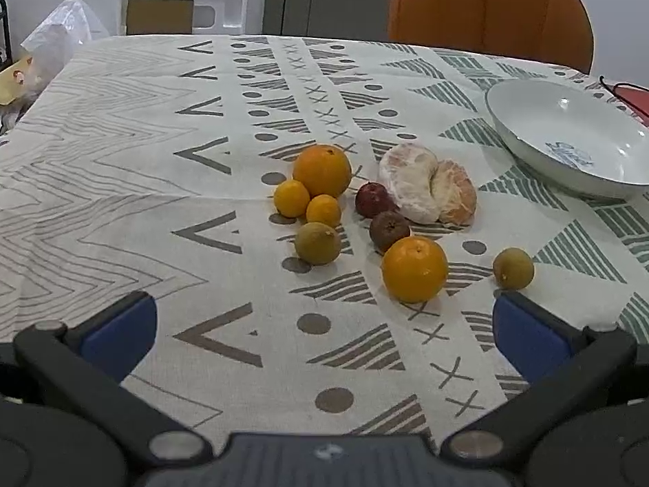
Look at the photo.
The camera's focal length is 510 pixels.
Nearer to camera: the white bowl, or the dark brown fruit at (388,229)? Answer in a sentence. The dark brown fruit is nearer.
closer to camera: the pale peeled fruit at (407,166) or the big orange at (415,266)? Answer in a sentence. The big orange sits closer.
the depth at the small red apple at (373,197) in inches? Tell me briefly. About 14 in.
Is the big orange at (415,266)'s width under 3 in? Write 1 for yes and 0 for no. 1
